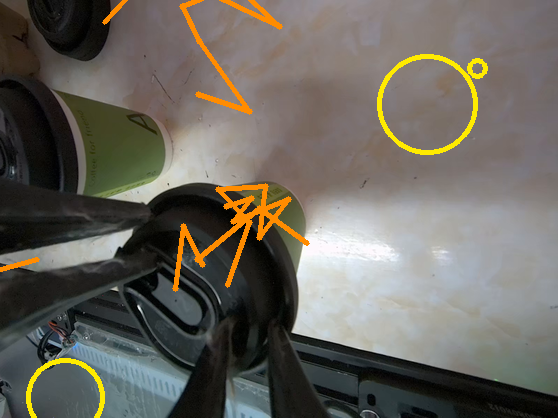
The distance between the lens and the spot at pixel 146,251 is four inches.
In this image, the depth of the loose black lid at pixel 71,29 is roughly eight inches.
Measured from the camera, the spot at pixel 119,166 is six inches away.
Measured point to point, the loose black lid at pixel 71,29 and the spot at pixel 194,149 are six inches apart.
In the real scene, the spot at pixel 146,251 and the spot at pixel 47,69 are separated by thirteen inches, point to point.
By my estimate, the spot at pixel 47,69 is ten inches from the camera.
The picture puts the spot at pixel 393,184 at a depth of seven inches.
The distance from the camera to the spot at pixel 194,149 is eight inches.
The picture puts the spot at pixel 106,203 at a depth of three inches.
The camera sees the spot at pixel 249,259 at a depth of three inches.
